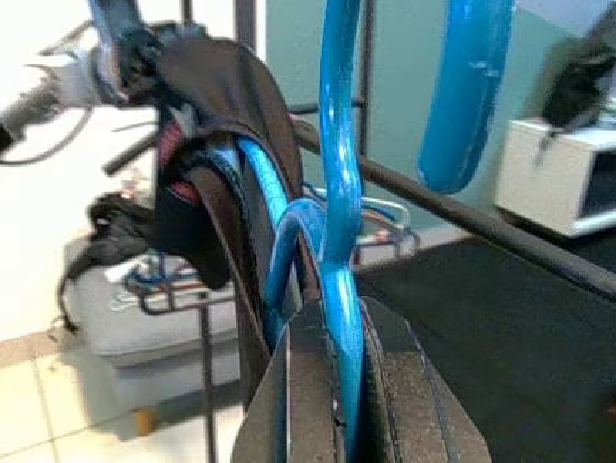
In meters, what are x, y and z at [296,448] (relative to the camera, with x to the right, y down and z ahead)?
(-0.001, 0.025, 0.066)

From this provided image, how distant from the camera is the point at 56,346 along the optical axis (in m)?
1.347

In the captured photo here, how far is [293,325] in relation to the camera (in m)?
0.082

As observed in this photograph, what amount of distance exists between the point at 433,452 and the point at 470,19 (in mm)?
49

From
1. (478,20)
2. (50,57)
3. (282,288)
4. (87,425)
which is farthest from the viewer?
(87,425)

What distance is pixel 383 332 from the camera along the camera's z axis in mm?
84

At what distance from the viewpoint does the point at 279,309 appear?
133mm

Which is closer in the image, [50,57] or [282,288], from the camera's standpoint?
[282,288]

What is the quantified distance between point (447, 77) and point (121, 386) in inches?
44.26

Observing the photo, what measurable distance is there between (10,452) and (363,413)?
1237 mm

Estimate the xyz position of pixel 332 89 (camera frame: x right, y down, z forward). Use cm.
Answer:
(0.3, -2.1, 8.4)

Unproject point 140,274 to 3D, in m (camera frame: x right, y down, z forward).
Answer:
(-0.296, 0.075, 1.009)

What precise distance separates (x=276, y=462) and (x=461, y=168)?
0.042 m

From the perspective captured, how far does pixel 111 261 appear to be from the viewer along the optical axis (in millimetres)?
1123

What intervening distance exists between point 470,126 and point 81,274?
3.795 feet

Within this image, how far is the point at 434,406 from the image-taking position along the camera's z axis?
7.4cm

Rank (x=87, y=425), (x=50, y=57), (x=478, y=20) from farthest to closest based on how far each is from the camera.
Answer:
(x=87, y=425) → (x=50, y=57) → (x=478, y=20)

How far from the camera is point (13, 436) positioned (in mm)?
1124

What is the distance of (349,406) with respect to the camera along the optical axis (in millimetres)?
76

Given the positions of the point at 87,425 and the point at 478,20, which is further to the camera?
the point at 87,425

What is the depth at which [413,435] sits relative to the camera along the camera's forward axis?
0.228 feet

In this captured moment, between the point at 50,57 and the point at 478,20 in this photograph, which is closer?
the point at 478,20
